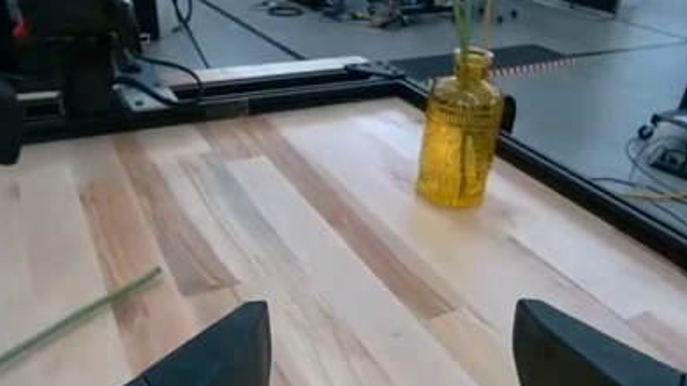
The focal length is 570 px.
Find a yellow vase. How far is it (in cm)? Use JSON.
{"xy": [467, 101], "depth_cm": 46.7}
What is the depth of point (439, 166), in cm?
49.4
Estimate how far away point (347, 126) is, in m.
0.65
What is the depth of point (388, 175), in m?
0.55
